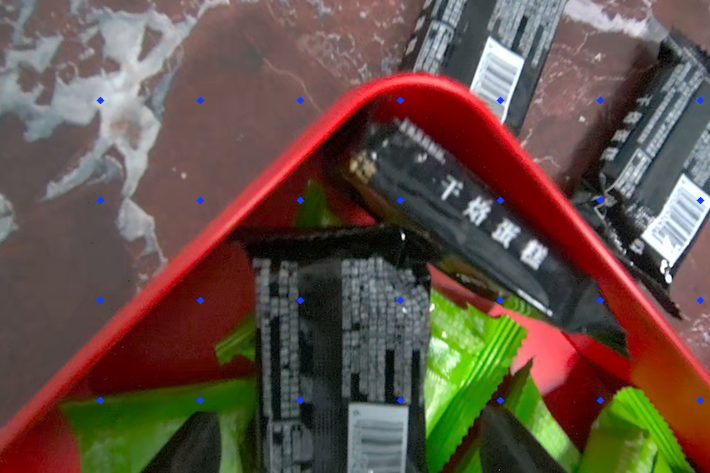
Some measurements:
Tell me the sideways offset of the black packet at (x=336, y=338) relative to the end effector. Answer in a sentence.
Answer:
The off-center distance of the black packet at (x=336, y=338) from the gripper centerline is 0.3cm left.
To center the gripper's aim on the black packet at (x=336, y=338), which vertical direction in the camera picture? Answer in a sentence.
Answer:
In my own camera frame, to point at the black packet at (x=336, y=338) I have to go up.
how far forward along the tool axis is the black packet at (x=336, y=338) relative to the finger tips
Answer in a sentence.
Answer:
The remaining forward travel before the fingers are even with the black packet at (x=336, y=338) is 0.9cm.
